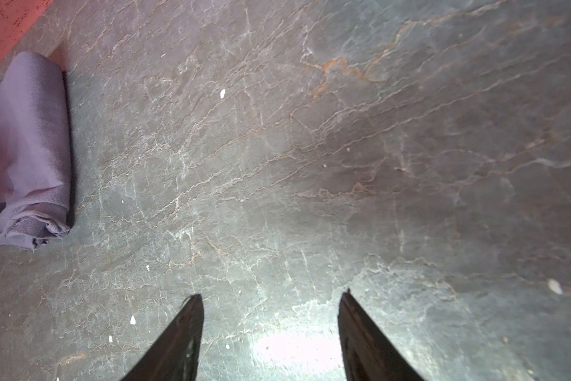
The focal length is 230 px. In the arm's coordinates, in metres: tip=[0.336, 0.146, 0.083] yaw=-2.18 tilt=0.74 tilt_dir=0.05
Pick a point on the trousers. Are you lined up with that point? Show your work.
Trousers: pixel (25, 139)
Going straight down, the gripper lands at: (319, 268)
Error right in the picture ≈ -0.414 m
Error up in the picture ≈ 0.125 m
Picture right, in the arm's axes = (cos(yaw), sin(yaw)) = (cos(-2.18), sin(-2.18)) = (-0.572, -0.820)
Picture up, in the arm's axes = (-sin(yaw), cos(yaw)) = (0.820, -0.572)
Move = error right × picture right + error up × picture up = -0.414 × (-0.572, -0.820) + 0.125 × (0.820, -0.572) = (0.339, 0.268) m
New position = tip + move = (0.336, 0.146) + (0.339, 0.268) = (0.675, 0.414) m
Length of the move = √(0.339² + 0.268²) = 0.432 m
Lined up (within 0.02 m)? 0.432 ≥ 0.02, so no
